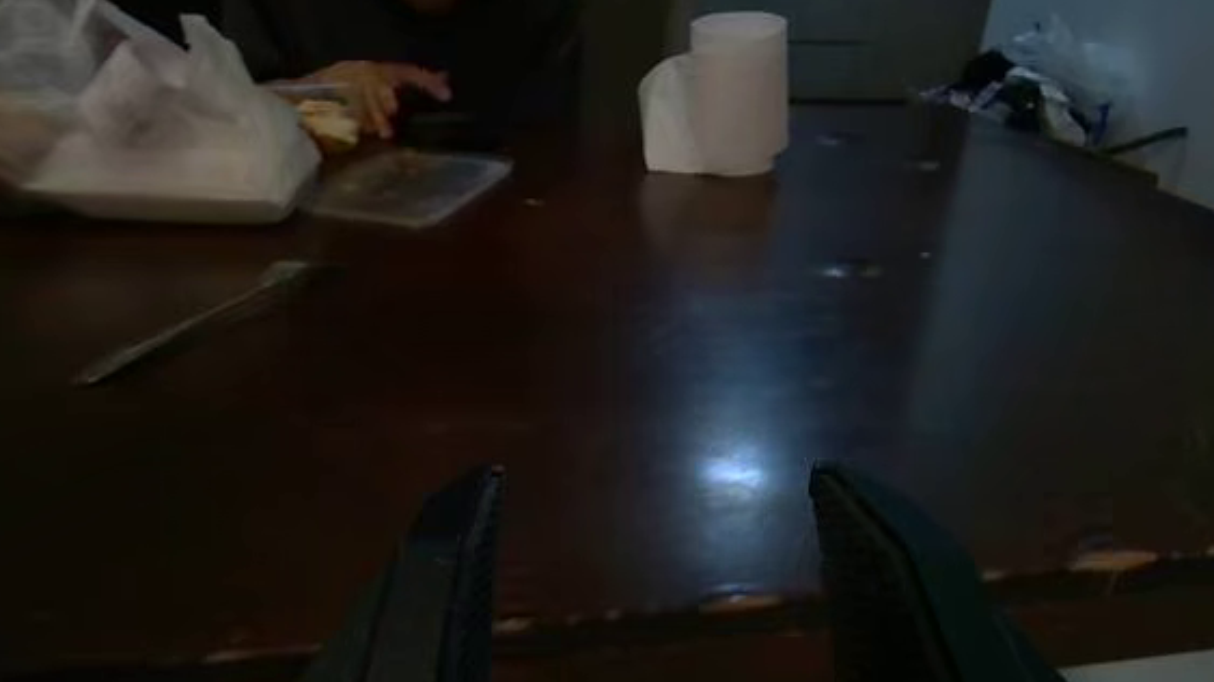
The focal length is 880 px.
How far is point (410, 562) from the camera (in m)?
0.09
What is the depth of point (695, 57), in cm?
69.9
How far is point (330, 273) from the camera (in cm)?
53.0
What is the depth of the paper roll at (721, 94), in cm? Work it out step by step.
Physical size ≈ 13.0 cm
Endpoints: (637, 94), (788, 94)
Size in the image = 788 - 637 = 151 px
Distance from the camera = focal length · physical size / size in the image = 880 · 13.0 / 151 = 75.8 cm
